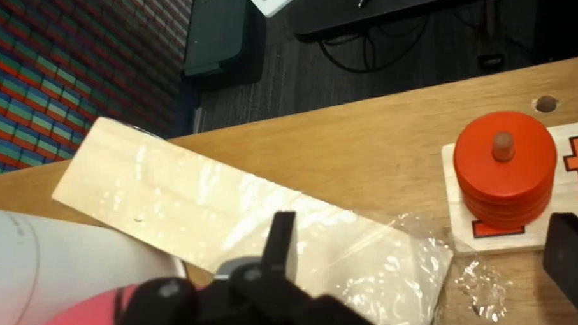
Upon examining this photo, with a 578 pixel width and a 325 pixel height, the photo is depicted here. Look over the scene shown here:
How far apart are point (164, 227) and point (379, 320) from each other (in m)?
0.12

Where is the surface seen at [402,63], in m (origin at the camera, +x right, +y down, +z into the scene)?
(0.304, -0.266, 1.227)

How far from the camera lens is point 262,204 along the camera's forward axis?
23.7cm

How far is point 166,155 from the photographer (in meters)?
0.26

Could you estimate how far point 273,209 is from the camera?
0.770ft

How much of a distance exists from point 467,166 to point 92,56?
3.546 ft

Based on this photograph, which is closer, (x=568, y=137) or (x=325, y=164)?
(x=568, y=137)

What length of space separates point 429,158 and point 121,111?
3.423ft

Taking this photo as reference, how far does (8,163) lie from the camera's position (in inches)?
34.93

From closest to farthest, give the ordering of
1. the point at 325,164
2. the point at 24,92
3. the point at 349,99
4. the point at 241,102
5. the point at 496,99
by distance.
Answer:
the point at 496,99, the point at 325,164, the point at 24,92, the point at 349,99, the point at 241,102

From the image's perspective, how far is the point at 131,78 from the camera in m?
1.21

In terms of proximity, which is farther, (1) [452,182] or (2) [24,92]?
(2) [24,92]

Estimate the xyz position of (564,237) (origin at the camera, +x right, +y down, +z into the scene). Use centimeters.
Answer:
(8.8, 2.4, 14.1)

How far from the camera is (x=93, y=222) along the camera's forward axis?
0.31 meters

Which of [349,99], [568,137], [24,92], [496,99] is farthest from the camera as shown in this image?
[349,99]

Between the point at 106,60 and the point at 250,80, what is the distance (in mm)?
438

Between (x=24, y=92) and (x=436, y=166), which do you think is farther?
(x=24, y=92)

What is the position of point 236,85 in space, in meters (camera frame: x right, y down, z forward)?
(-0.160, -0.239, 1.463)

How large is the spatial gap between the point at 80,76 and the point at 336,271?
3.264 ft

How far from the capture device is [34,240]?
0.668ft

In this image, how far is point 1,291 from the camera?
185 mm

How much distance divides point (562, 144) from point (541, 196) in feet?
0.14

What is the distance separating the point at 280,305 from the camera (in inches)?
3.97
